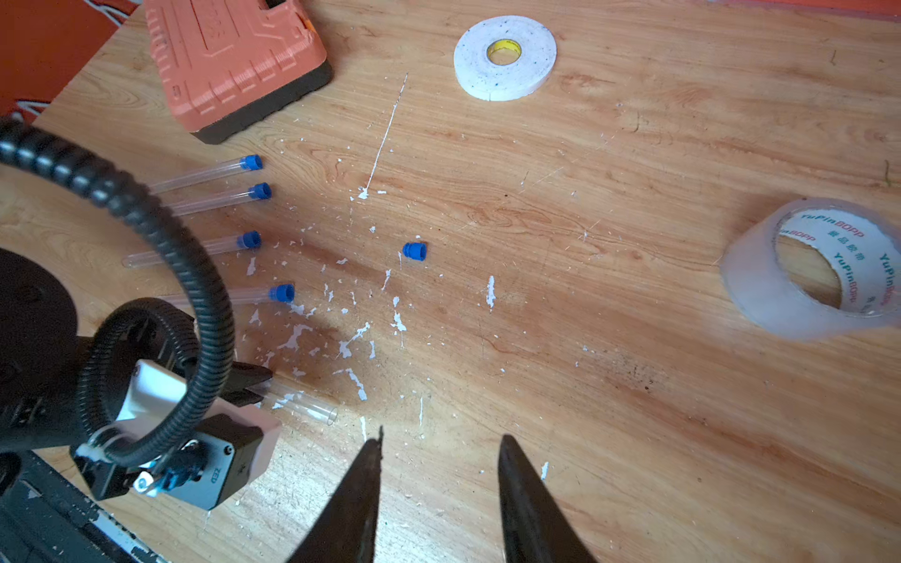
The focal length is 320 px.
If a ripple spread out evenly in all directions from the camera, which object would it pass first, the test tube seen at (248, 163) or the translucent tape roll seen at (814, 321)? the translucent tape roll
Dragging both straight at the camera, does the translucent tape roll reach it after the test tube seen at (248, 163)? no
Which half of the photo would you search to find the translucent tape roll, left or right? right
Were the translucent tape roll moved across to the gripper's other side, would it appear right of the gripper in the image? no
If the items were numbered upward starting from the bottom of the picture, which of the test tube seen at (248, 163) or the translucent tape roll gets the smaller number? the translucent tape roll
